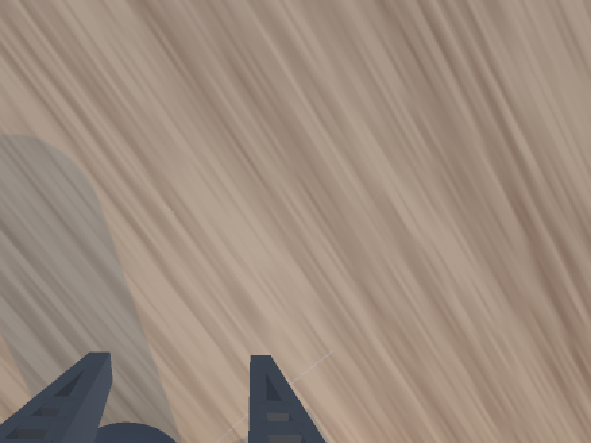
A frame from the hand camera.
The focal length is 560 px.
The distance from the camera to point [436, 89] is 16.2 cm.
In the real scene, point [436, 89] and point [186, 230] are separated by 8.2 cm, point to point.
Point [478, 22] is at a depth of 15.7 cm.
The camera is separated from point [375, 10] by 15.3 cm.
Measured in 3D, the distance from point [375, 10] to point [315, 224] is 6.2 cm.
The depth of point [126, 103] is 15.4 cm.
